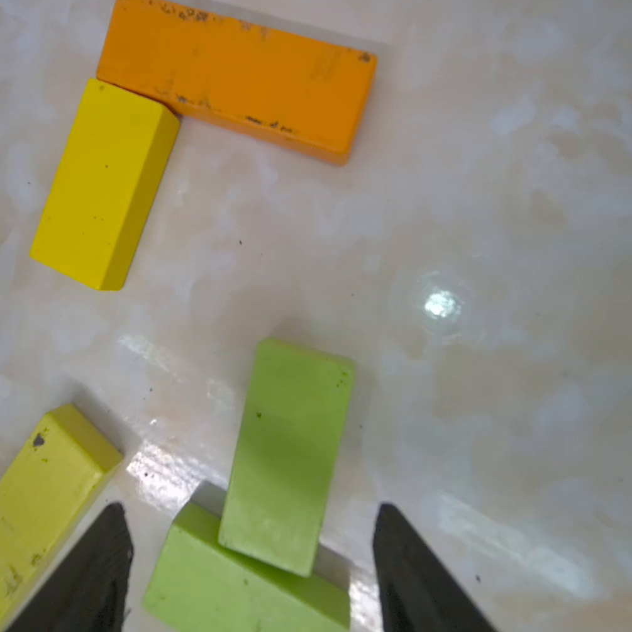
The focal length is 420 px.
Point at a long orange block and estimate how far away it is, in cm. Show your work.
Location: (268, 83)
Endpoints: (106, 40), (363, 111)
Apparent size = √((363 − 106)² + (111 − 40)²) = 267 px
Actual size ≈ 8.7 cm
Distance = focal length × actual size ÷ apparent size = 420 × 8.7 ÷ 267 = 13.7 cm
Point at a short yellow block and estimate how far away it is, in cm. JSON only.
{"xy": [67, 460], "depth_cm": 14.2}
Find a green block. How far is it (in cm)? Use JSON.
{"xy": [268, 620], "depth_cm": 12.7}
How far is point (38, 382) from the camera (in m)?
0.160
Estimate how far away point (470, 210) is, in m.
0.130
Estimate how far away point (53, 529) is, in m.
0.143
